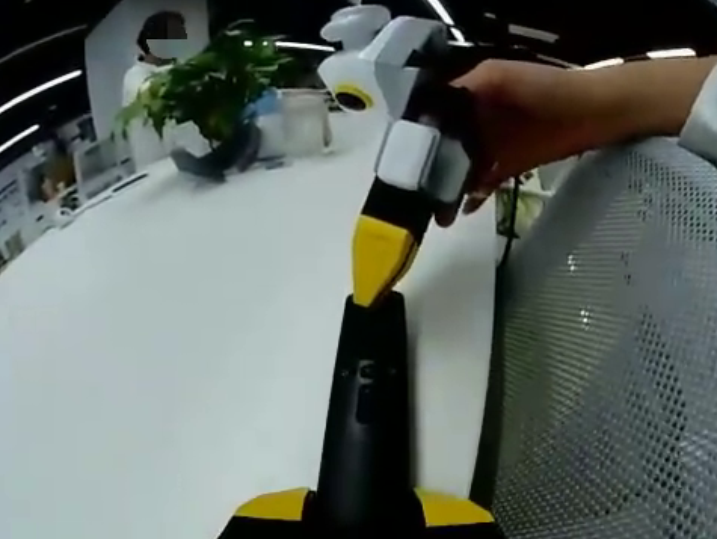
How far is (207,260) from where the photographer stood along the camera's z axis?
0.955 ft

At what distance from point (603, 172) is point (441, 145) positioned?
0.366 ft

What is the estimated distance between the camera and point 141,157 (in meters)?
2.002

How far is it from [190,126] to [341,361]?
617 mm

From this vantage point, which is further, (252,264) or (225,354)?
(252,264)

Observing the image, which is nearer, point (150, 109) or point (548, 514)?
point (548, 514)

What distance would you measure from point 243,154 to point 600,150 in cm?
56.1

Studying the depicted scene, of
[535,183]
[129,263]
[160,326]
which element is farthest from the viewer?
[535,183]

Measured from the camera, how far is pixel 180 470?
12.0 centimetres

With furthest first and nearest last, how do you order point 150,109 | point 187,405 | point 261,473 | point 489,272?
point 150,109 > point 489,272 > point 187,405 > point 261,473

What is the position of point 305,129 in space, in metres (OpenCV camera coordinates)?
(-0.100, -0.274, 0.569)

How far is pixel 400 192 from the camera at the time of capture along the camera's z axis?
0.509ft

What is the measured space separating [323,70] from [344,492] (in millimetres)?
231

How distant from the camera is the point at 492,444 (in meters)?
0.136

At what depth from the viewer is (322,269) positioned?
26.0 cm

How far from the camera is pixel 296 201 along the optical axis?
396 millimetres

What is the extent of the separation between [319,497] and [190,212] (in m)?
0.434

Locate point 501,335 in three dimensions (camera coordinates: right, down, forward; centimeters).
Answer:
(9.6, 4.1, 19.4)

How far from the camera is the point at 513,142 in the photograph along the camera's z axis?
0.559 feet

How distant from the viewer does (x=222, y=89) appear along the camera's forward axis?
0.509 m

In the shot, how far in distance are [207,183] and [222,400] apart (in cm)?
49.4

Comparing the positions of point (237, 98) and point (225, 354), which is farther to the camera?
point (237, 98)

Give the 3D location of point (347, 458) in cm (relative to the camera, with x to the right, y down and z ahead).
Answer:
(-0.5, 7.5, 11.1)
